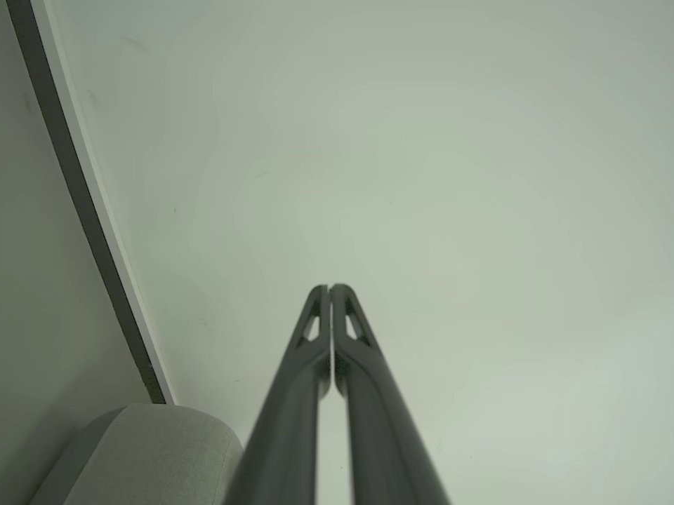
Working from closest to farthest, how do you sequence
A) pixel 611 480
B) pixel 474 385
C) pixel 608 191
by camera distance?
pixel 608 191, pixel 474 385, pixel 611 480

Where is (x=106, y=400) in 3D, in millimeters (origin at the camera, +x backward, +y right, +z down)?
(-726, -525, 337)

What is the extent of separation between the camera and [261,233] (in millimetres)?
669

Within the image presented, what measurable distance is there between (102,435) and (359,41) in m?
0.807

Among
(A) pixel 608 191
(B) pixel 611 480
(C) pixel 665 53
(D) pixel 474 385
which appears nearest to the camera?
(C) pixel 665 53

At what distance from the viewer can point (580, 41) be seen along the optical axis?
0.520m

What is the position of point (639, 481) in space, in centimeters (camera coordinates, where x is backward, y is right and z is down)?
(-107.7, 101.3, 76.5)

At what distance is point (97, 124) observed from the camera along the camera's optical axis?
0.570 metres

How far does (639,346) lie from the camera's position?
31.34 inches

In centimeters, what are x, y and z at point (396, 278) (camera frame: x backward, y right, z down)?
(-72.0, 12.4, 5.5)

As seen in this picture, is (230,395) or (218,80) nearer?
(218,80)

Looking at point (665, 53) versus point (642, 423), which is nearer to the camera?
point (665, 53)

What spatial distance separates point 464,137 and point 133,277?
0.713m

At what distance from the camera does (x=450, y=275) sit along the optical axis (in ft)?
2.352

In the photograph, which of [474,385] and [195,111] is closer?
[195,111]

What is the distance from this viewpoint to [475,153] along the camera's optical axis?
60.1cm

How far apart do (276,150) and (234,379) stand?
1.959 ft

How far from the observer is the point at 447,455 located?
101.3 centimetres

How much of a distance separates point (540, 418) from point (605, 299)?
408mm

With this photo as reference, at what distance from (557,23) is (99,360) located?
104.4cm

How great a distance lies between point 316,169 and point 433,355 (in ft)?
1.725

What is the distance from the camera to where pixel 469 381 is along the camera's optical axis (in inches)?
33.97

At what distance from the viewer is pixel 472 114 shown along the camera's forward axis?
573mm
